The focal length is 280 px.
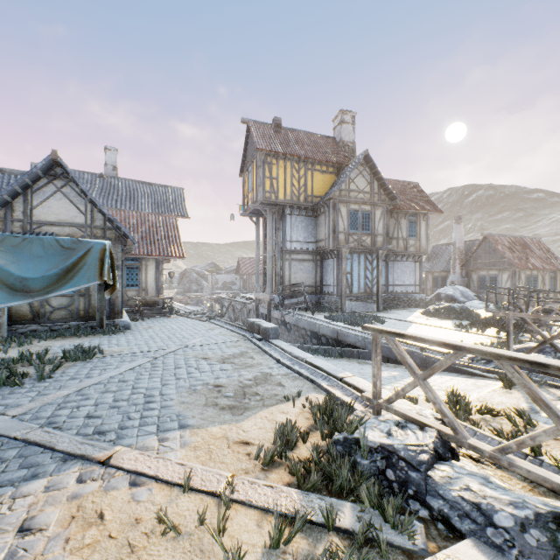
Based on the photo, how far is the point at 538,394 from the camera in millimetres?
2385

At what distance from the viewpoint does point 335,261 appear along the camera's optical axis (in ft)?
58.7

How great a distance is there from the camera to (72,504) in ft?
8.24

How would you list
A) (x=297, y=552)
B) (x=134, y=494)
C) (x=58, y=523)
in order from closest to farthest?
(x=297, y=552), (x=58, y=523), (x=134, y=494)

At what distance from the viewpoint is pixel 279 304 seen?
17.5 metres

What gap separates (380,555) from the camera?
206 centimetres

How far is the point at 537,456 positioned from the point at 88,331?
1192 cm

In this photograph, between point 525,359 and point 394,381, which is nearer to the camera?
point 525,359

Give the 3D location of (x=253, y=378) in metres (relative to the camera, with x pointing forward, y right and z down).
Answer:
(5.75, -0.55, 2.02)

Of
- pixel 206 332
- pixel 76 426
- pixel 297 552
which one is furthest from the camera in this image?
pixel 206 332

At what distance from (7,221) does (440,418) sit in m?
13.5

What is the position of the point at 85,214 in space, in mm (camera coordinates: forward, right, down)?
(10812, -7518, -2517)

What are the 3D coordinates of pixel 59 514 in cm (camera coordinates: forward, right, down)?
(240, -189, 201)

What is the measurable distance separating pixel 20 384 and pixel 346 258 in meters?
15.2

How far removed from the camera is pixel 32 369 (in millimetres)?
6242

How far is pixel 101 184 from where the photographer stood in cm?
2088

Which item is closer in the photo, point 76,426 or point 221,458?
point 221,458

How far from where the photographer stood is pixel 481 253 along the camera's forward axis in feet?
80.3

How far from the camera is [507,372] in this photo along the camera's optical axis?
8.40ft

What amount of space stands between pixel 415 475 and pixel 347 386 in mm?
2555

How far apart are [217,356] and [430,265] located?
2928 cm

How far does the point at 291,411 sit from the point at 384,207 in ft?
55.4
